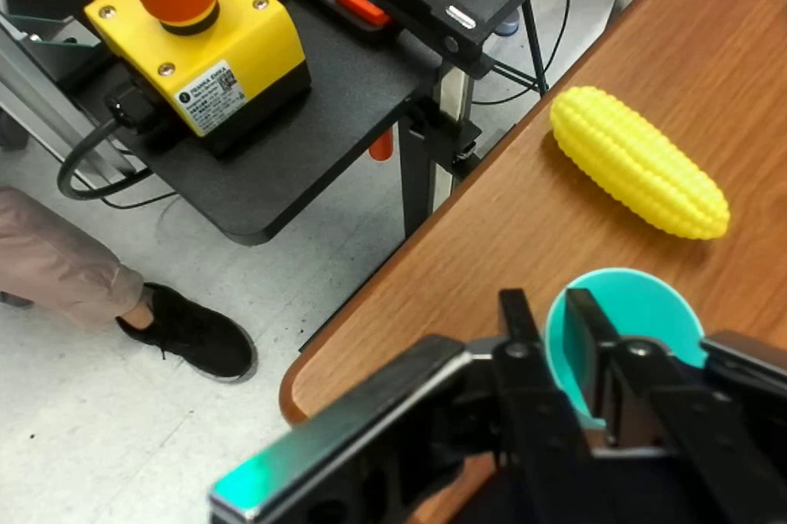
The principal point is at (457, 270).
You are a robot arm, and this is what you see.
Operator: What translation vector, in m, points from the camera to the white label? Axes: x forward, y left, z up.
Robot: [0.275, 0.119, 0.084]
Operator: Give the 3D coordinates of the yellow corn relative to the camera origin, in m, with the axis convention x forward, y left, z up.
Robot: [0.239, -0.067, 0.054]
